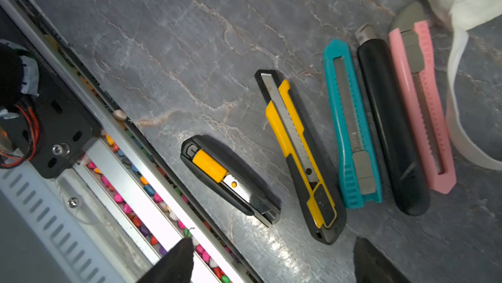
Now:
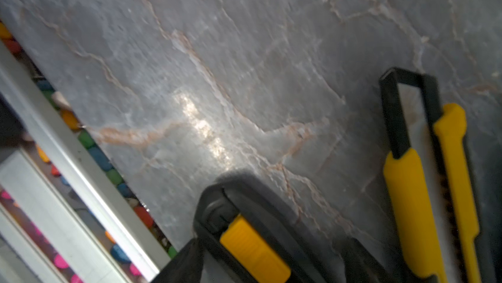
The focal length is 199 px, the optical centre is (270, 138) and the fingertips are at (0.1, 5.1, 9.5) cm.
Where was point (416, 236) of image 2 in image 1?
[280, 138]
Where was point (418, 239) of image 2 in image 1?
[280, 139]
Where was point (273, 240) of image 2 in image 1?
[217, 157]
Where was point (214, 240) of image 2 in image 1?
[190, 162]
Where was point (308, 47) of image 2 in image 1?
[228, 68]
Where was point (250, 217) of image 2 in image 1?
[205, 149]
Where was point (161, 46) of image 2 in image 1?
[164, 78]
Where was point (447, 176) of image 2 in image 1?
[286, 108]
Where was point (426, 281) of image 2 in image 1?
[288, 158]
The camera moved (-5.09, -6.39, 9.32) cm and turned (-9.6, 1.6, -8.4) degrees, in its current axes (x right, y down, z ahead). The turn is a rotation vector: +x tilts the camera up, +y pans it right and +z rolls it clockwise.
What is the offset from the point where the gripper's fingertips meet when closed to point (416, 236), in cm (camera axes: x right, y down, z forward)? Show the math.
Same point in image 1: (280, 138)
Lens distortion: small
Without the rotation = (280, 138) rotated by (9.6, -1.6, 8.4) degrees = (277, 106)
Disparity in x = 277 - 416 = -139 px
Pixels from centre = 277 - 270 = 7 px
Depth = (focal length * move right - pixels from centre * move ahead) / disparity = (199 * (-5.09) - 7 * 9.32) / (-139) = (-1012.91 - 65.24) / (-139) = -1078.15 / (-139) = 7.8 cm
Right of the camera ~ 5.7 cm
Down from the camera ~ 3.6 cm
Offset = (right, down, depth) - fingertips = (5.7, 3.6, 7.8) - (0.1, 5.1, 9.5) = (5.6, -1.5, -1.7) cm
Between the fingers? no
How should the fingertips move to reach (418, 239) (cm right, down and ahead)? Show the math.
Same point in image 1: (280, 139)
Lens distortion: small
Without the rotation = (280, 139) rotated by (9.6, -1.6, 8.4) degrees = (277, 107)
Disparity in x = 277 - 418 = -141 px
Pixels from centre = 277 - 270 = 7 px
Depth = (focal length * move right - pixels from centre * move ahead) / disparity = (199 * (-5.09) - 7 * 9.32) / (-141) = (-1012.91 - 65.24) / (-141) = -1078.15 / (-141) = 7.6 cm
Right of the camera ~ 5.7 cm
Down from the camera ~ 3.6 cm
Offset = (right, down, depth) - fingertips = (5.7, 3.6, 7.6) - (0.1, 5.1, 9.5) = (5.6, -1.5, -1.9) cm
Between the fingers? no
